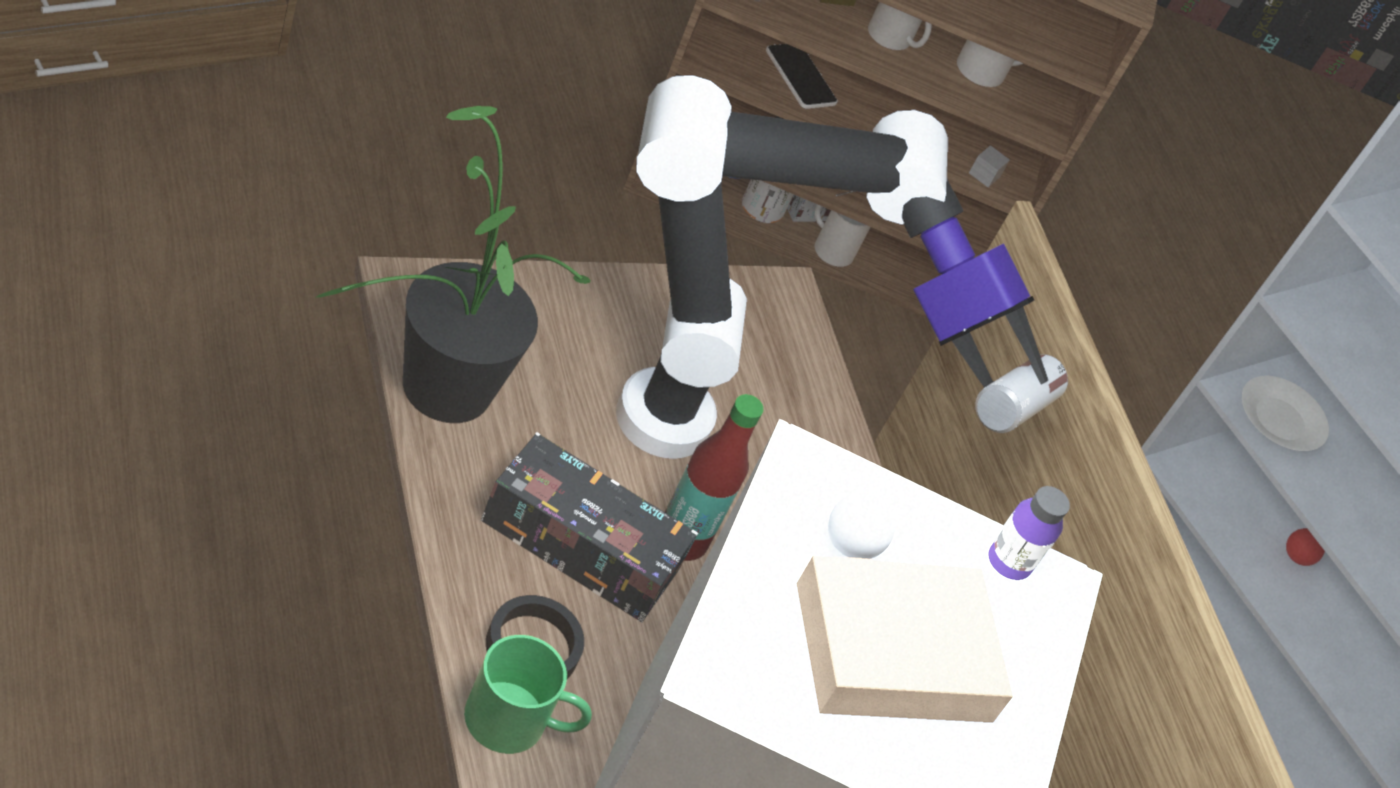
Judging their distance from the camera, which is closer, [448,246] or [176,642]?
[176,642]

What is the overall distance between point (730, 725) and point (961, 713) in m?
0.194

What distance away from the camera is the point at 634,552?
2123 millimetres

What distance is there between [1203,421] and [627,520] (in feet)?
5.449

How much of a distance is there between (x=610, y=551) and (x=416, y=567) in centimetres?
20.0

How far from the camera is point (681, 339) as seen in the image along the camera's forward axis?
2175 millimetres

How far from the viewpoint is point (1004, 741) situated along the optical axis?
1666 mm

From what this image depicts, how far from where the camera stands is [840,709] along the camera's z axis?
1.625 m

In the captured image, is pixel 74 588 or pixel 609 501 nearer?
pixel 609 501

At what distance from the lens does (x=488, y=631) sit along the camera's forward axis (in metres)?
2.079

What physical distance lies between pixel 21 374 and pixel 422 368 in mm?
1263

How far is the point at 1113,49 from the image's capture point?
3.519 metres

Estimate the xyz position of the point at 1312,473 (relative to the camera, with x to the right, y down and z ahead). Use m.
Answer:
(0.973, 0.126, 3.300)

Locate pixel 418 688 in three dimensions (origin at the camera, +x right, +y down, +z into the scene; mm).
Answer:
(-414, 433, 3055)

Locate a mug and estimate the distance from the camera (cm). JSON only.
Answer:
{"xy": [524, 684], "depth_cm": 205.4}

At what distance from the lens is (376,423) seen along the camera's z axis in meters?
3.343

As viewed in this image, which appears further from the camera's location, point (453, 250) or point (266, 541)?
point (453, 250)

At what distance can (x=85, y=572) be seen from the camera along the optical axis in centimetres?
301.0
